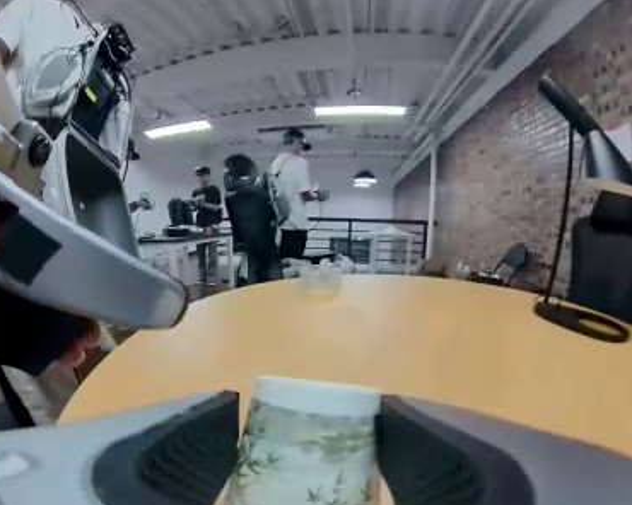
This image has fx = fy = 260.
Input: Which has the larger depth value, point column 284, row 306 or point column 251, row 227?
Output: point column 251, row 227
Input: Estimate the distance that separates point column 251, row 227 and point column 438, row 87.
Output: 300 centimetres
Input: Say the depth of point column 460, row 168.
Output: 348 centimetres
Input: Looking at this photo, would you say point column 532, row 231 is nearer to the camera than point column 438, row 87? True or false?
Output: true
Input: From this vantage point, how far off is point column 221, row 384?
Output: 25 centimetres
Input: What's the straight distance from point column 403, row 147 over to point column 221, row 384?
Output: 561 centimetres
